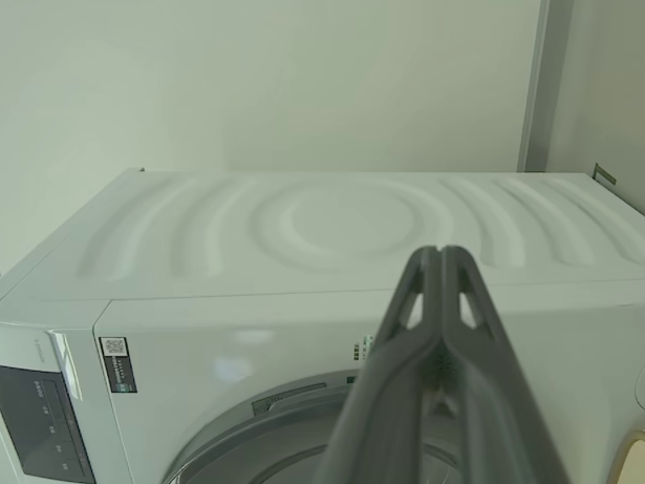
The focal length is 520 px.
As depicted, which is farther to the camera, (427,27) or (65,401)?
(427,27)

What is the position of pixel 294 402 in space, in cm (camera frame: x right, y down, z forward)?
(-2.8, 16.3, 53.5)

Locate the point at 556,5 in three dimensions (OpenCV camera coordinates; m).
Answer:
(0.506, -0.519, 1.072)

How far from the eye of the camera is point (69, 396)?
615mm

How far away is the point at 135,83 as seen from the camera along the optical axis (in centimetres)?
106.9

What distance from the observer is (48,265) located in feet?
2.292

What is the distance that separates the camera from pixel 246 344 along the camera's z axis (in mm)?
545

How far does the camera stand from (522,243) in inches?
24.71

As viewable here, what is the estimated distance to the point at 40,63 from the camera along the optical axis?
106.6 centimetres

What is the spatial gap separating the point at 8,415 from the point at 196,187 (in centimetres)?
39.1

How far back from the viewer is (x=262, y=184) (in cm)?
85.9

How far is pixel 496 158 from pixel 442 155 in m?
0.120

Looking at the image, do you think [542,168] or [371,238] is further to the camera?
[542,168]

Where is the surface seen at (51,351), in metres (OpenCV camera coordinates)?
(-0.278, 0.115, 0.595)

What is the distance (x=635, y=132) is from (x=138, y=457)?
0.819 meters

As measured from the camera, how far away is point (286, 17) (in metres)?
1.010

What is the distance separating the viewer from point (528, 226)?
2.174 feet

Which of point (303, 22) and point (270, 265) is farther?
point (303, 22)

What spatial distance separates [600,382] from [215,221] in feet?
1.773

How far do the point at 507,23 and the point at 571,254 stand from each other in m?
0.596

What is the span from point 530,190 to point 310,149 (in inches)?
18.79
